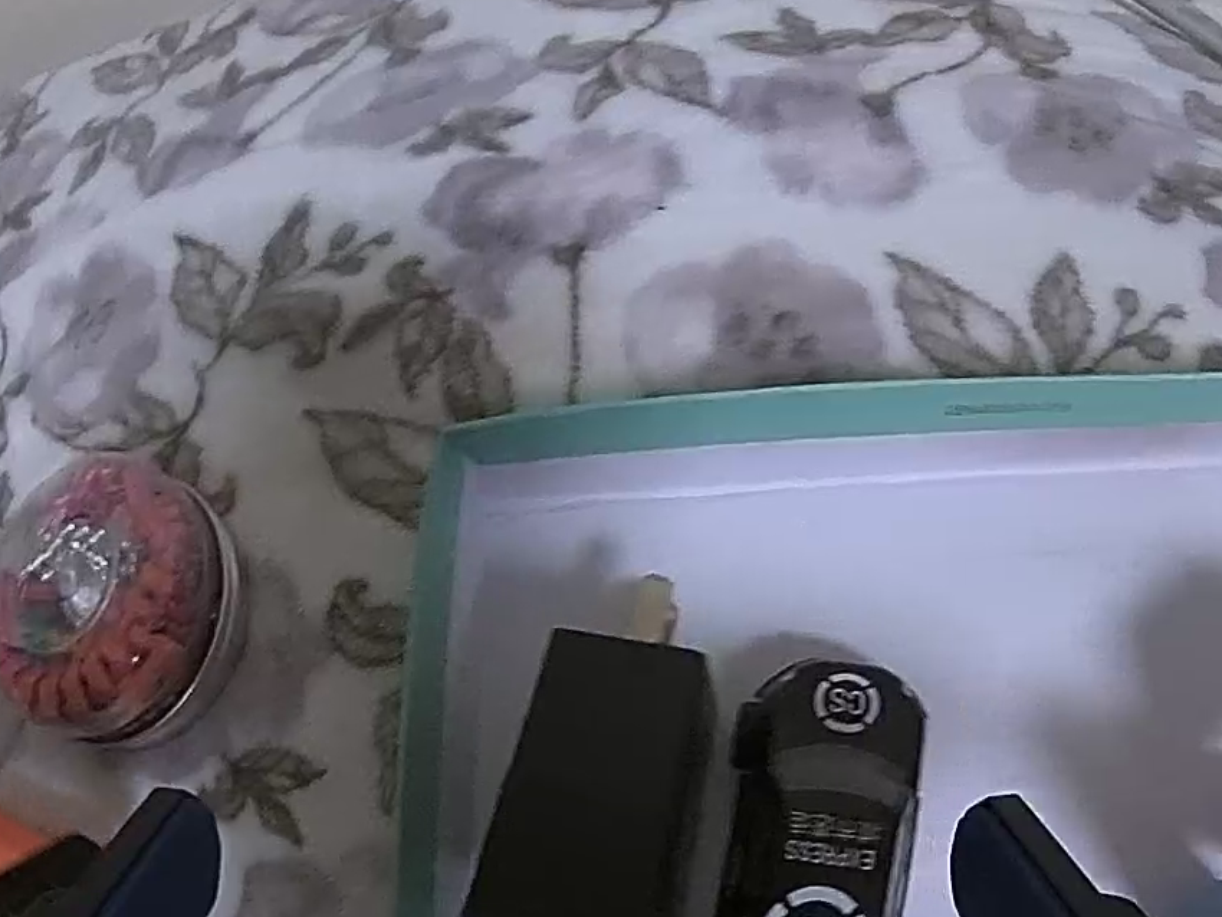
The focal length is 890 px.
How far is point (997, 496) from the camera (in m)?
0.174
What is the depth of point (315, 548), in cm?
20.7
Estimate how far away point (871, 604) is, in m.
0.171
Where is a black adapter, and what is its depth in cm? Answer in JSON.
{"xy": [590, 838], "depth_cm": 12.9}
